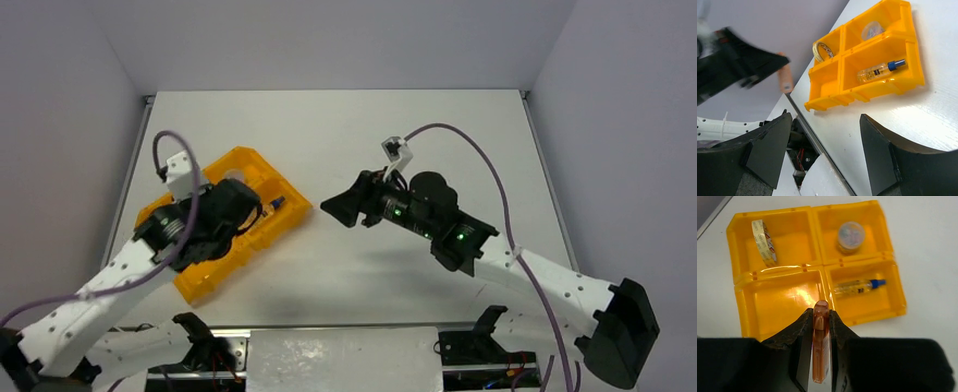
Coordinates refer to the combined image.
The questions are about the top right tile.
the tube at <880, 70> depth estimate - 0.396 metres
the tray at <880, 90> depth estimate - 0.366 metres
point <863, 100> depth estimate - 0.412 metres
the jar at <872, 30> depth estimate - 0.438 metres
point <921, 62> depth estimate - 0.361 metres
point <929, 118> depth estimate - 0.311 metres
